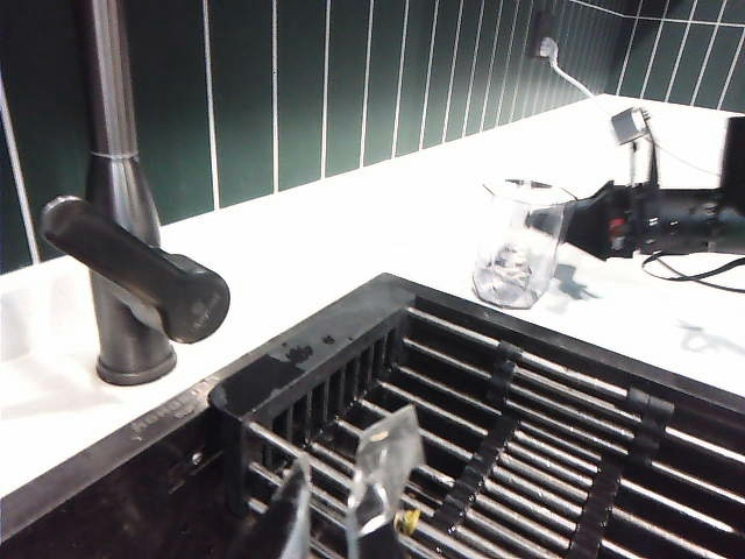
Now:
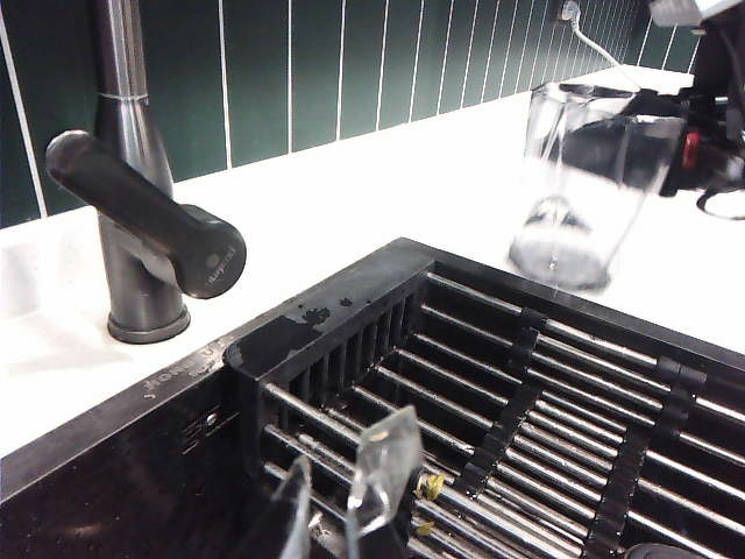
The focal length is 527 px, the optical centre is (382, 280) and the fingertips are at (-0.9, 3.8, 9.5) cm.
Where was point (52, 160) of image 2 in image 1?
[46, 224]
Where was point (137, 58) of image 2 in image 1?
[128, 119]
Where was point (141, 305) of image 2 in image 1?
[129, 348]
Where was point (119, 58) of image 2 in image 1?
[110, 121]
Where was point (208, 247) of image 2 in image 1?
[194, 295]
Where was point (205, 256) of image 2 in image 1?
[190, 304]
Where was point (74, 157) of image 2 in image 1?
[67, 221]
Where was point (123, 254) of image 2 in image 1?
[113, 300]
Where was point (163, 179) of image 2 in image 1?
[151, 231]
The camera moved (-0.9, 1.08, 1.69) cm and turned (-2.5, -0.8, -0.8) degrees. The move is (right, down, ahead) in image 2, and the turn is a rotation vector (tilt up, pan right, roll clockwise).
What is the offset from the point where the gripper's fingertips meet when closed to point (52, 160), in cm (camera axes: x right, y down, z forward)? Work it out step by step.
Match in image 1: (46, 224)
Lens distortion: small
Corrected for the turn = (46, 224) rotated by (2.5, 0.8, 0.8) degrees = (55, 197)
Parallax in y = 197 - 160 = 37 px
Pixels from centre = 197 - 280 = -83 px
Depth = (focal length × move down - pixels from centre × move ahead) / parallax = (527 × 1.08 - (-83) × 1.69) / 37 = (569.16 - (-140.27)) / 37 = 709.43 / 37 = 19.2 cm
Right of the camera = (x - centre x) × depth / focal length = (52 - 382) × 19.2 / 527 = -12.0 cm
Down from the camera = (y - centre y) × depth / focal length = (160 - 280) × 19.2 / 527 = -4.4 cm
From the fingertips = (right, down, depth) - fingertips = (-12.0, -4.4, 19.2) - (-0.9, 3.8, 9.5) = (-11.1, -8.2, 9.7) cm
Between the fingers? no
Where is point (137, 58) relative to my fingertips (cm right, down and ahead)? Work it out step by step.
Match in image 1: (128, 119)
Lens distortion: small
Corrected for the turn = (128, 119) rotated by (2.5, 0.8, 0.8) degrees = (136, 91)
Parallax in y = 91 - 58 = 33 px
Pixels from centre = 91 - 280 = -189 px
Depth = (focal length × move down - pixels from centre × move ahead) / parallax = (527 × 1.08 - (-189) × 1.69) / 33 = (569.16 - (-319.41)) / 33 = 888.57 / 33 = 26.9 cm
Right of the camera ≈ -12.4 cm
Down from the camera ≈ -11.2 cm
From the fingertips = (right, down, depth) - fingertips = (-12.4, -11.2, 26.9) - (-0.9, 3.8, 9.5) = (-11.5, -15.0, 17.4) cm
Between the fingers? no
